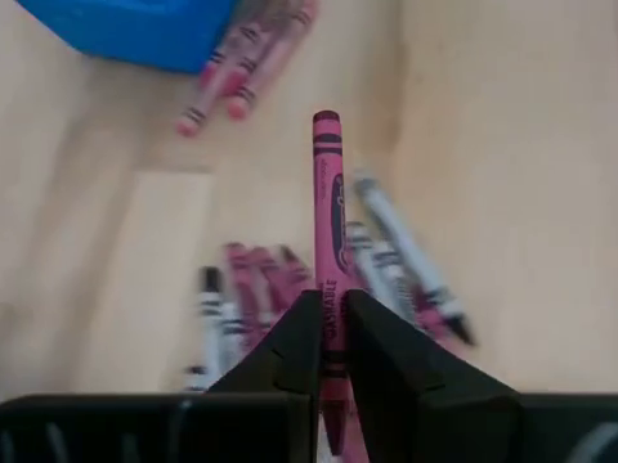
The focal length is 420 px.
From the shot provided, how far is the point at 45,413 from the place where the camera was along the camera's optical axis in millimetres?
34

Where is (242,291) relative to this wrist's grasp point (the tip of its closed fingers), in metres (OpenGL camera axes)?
(-0.038, -0.008, -0.077)

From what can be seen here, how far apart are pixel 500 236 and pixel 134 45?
20.9cm

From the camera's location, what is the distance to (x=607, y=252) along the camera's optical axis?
183 millimetres

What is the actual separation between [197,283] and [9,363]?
0.095m

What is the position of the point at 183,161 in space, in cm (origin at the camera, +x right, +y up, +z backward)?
(-6.7, 3.7, -22.0)

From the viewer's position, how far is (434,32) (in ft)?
0.775

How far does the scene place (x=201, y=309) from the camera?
18.5 cm

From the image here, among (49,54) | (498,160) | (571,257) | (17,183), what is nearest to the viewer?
(571,257)

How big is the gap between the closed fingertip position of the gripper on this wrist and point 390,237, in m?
0.089

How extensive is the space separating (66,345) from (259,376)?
0.549ft

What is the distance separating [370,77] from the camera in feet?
0.751

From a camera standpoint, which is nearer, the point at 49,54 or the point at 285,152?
the point at 285,152

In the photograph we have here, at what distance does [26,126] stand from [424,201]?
0.229 metres

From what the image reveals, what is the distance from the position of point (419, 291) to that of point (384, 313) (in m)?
0.096

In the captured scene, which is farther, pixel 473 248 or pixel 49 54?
pixel 49 54

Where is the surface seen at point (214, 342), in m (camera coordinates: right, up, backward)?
(-0.040, -0.048, -0.177)

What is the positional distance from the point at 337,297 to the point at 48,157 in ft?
0.679

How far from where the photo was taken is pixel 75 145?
0.757 feet

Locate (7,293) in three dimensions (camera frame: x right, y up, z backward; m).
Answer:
(-0.150, -0.031, -0.202)

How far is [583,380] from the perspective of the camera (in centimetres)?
16.6

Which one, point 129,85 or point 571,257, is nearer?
point 571,257

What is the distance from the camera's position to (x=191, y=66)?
0.754 ft

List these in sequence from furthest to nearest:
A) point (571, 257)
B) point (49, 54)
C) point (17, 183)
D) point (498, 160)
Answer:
point (49, 54)
point (17, 183)
point (498, 160)
point (571, 257)

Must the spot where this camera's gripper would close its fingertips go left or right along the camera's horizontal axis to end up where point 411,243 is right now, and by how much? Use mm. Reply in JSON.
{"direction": "right", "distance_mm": 38}

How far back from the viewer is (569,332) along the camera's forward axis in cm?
17.3

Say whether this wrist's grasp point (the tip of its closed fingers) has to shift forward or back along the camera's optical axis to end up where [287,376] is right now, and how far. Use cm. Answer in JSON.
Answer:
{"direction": "back", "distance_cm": 4.6}
